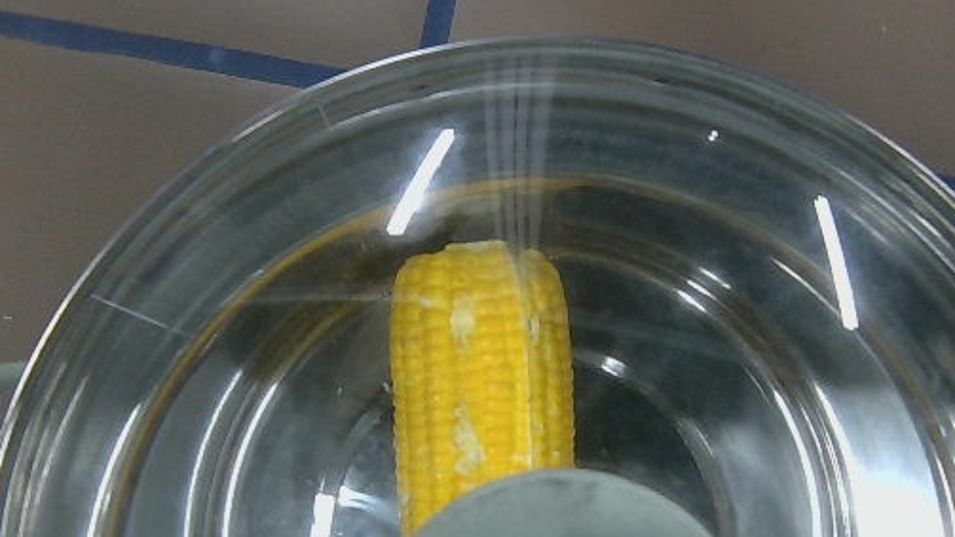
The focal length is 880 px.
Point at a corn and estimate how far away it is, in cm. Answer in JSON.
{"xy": [483, 359], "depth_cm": 22.7}
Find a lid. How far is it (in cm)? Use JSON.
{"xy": [891, 524], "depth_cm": 23.6}
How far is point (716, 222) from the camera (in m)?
0.219
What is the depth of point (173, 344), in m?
0.207
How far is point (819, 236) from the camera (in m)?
0.208
